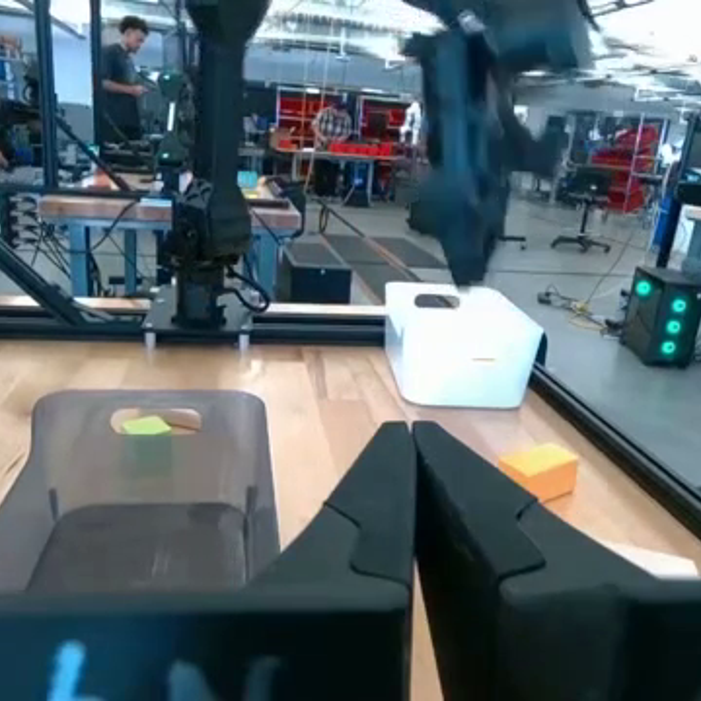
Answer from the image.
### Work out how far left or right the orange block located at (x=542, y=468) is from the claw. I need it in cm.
13.1 cm to the right, approximately.

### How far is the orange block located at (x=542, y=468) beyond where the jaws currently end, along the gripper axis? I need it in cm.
Around 31.8 cm forward.

